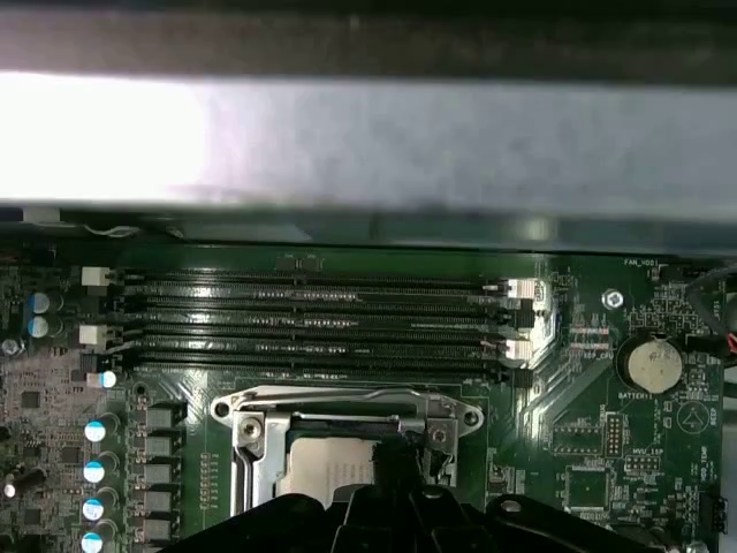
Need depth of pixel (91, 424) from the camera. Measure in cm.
Approx. 16.7 cm.
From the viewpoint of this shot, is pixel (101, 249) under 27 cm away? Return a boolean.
True
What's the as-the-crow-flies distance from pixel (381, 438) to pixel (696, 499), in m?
Approx. 0.124 m.
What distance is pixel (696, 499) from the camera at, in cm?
Approx. 17.3 cm.
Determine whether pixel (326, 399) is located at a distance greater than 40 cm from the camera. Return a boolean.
False
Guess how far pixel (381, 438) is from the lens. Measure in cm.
Approx. 16.8 cm.
